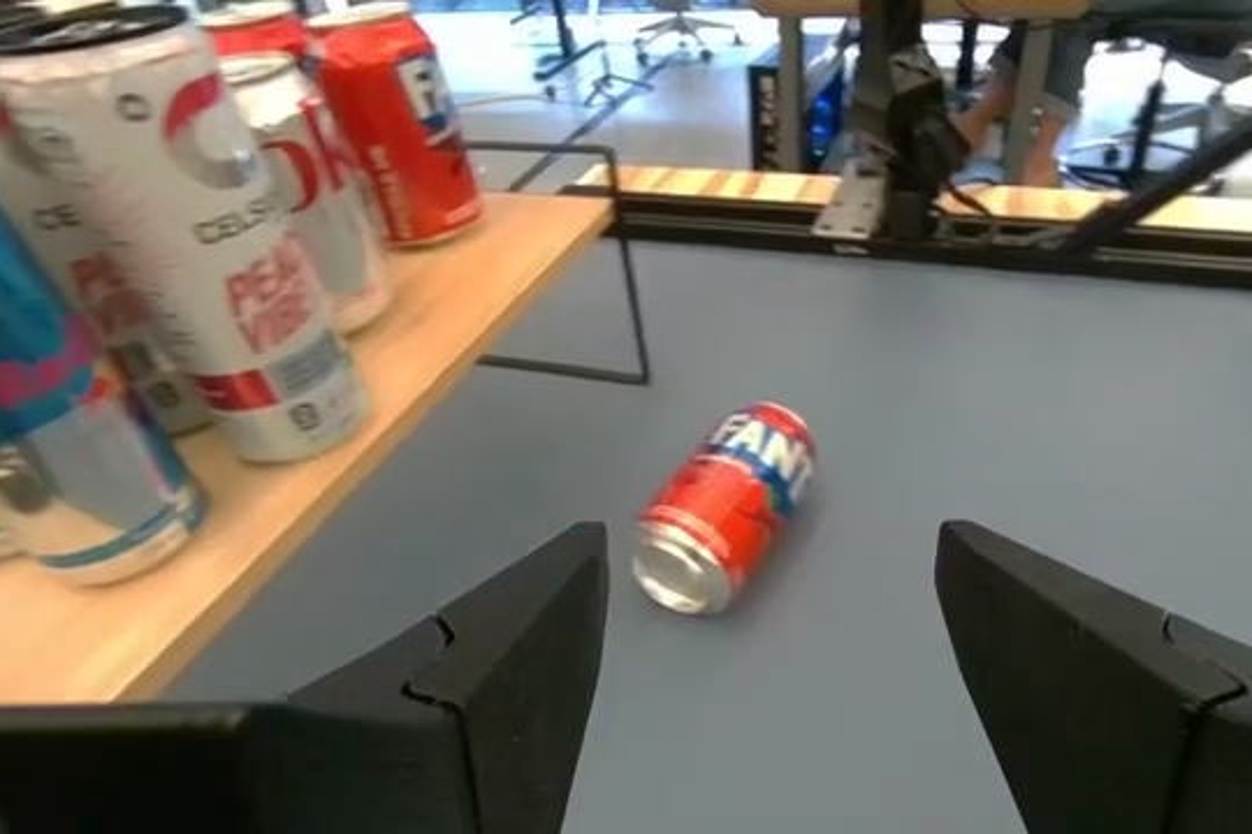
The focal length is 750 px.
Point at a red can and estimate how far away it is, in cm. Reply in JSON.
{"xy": [712, 520], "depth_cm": 37.2}
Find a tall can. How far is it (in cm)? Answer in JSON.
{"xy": [110, 82], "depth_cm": 20.3}
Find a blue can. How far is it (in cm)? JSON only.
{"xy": [75, 462], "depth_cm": 22.5}
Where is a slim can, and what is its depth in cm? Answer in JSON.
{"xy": [59, 232], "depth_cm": 24.9}
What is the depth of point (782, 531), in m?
0.43
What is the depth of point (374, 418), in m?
0.31
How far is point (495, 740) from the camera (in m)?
0.07
